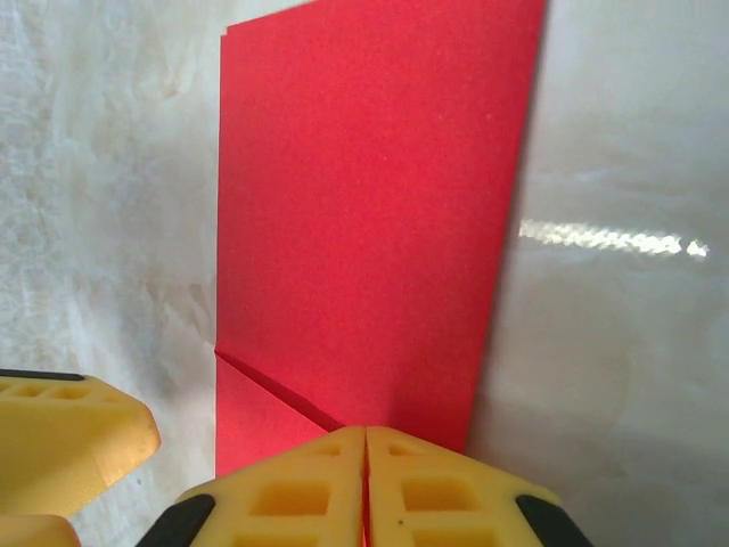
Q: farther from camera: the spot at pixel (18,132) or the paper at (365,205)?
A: spot at pixel (18,132)
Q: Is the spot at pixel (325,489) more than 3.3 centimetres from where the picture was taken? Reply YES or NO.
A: YES
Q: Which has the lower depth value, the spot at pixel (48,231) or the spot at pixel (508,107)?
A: spot at pixel (508,107)
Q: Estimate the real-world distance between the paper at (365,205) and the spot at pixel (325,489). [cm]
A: 5.8
